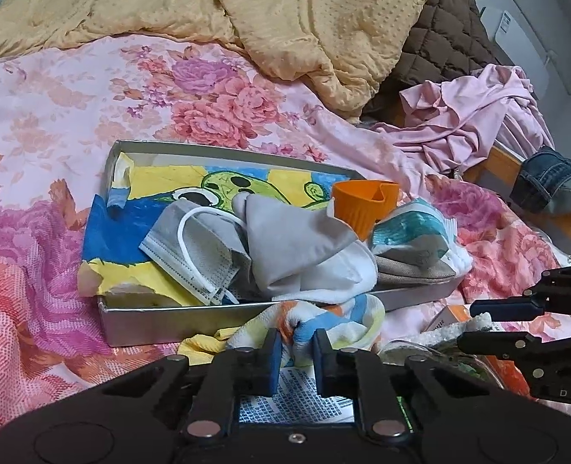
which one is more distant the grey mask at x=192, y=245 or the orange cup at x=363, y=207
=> The orange cup
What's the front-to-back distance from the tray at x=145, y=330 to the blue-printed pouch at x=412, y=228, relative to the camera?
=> 89 millimeters
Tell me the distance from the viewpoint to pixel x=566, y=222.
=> 409 millimeters
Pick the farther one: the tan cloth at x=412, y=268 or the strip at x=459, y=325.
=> The tan cloth
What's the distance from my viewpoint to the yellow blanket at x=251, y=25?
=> 625 millimeters
